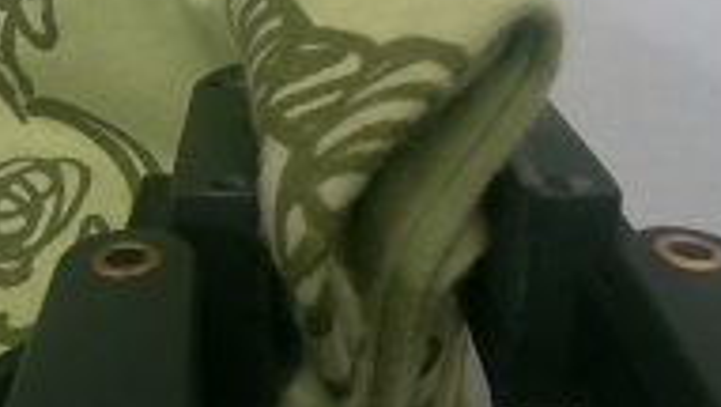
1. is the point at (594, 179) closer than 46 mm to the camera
No.
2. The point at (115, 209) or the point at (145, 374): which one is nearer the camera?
The point at (145, 374), by the look of it.
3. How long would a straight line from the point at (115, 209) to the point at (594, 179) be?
Roughly 72 mm.
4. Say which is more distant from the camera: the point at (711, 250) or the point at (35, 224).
Looks like the point at (35, 224).
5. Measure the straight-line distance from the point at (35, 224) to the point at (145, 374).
approx 72 mm
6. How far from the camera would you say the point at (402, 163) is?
I'd estimate 85 mm.
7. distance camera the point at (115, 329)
Maybe 64 mm.
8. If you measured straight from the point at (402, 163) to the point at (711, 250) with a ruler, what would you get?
About 30 mm.
